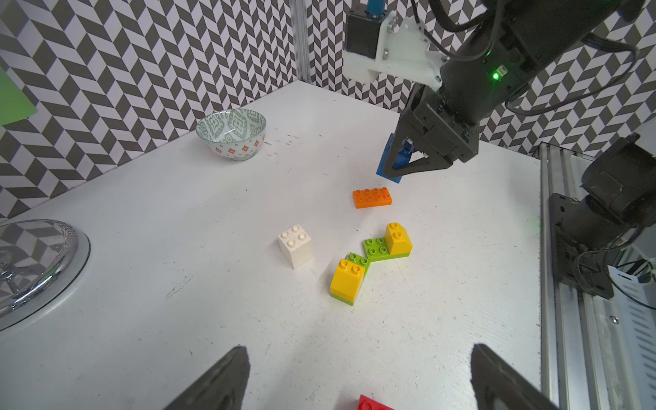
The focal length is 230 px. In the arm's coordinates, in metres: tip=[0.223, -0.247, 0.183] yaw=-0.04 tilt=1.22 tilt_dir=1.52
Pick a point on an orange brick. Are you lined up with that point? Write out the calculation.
Orange brick: pixel (372, 196)
Where the gripper would land if lowered vertically: (338, 402)
Gap right in the picture: about 0.053 m
Gap up in the picture: about 0.257 m
Picture right, in the arm's axes = (cos(yaw), sin(yaw)) = (cos(-0.04), sin(-0.04)) = (0.999, -0.040)
Picture up, in the arm's axes = (-sin(yaw), cos(yaw)) = (0.040, 0.999)
Move = gap right * picture right + gap up * picture up = 0.053 * (0.999, -0.040) + 0.257 * (0.040, 0.999) = (0.063, 0.255) m
Target = tip + move = (0.223, -0.247) + (0.063, 0.255) = (0.286, 0.008) m
Length of the move = sqrt(0.063^2 + 0.255^2) = 0.263 m
Lined up (within 0.02 m)? 0.263 >= 0.02, so no
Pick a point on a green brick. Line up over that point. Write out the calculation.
Green brick: pixel (358, 259)
Where the gripper would land if lowered vertically: (338, 402)
Gap right in the picture: about 0.023 m
Gap up in the picture: about 0.139 m
Picture right, in the arm's axes = (cos(yaw), sin(yaw)) = (cos(-0.04), sin(-0.04)) = (0.999, -0.040)
Picture up, in the arm's axes = (-sin(yaw), cos(yaw)) = (0.040, 0.999)
Move = gap right * picture right + gap up * picture up = 0.023 * (0.999, -0.040) + 0.139 * (0.040, 0.999) = (0.029, 0.138) m
Target = tip + move = (0.223, -0.247) + (0.029, 0.138) = (0.252, -0.109) m
Length of the move = sqrt(0.029^2 + 0.138^2) = 0.141 m
Lined up before the move (within 0.02 m)? 0.141 >= 0.02, so no
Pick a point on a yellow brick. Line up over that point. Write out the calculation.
Yellow brick: pixel (347, 281)
Where the gripper would land if lowered vertically: (338, 402)
Gap right in the picture: about 0.008 m
Gap up in the picture: about 0.102 m
Picture right, in the arm's axes = (cos(yaw), sin(yaw)) = (cos(-0.04), sin(-0.04)) = (0.999, -0.040)
Picture up, in the arm's axes = (-sin(yaw), cos(yaw)) = (0.040, 0.999)
Move = gap right * picture right + gap up * picture up = 0.008 * (0.999, -0.040) + 0.102 * (0.040, 0.999) = (0.012, 0.102) m
Target = tip + move = (0.223, -0.247) + (0.012, 0.102) = (0.235, -0.145) m
Length of the move = sqrt(0.012^2 + 0.102^2) = 0.103 m
Lined up before the move (within 0.02 m)? 0.103 >= 0.02, so no
